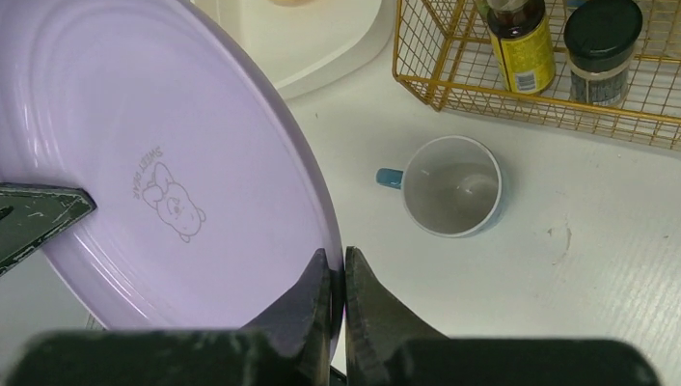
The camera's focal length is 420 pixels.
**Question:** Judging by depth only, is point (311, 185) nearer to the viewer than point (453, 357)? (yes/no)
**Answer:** no

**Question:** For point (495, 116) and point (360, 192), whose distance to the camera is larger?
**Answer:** point (360, 192)

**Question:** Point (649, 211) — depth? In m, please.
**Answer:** about 0.342 m

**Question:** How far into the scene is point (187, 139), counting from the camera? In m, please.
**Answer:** about 0.164 m

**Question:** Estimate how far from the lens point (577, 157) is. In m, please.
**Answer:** about 0.376 m

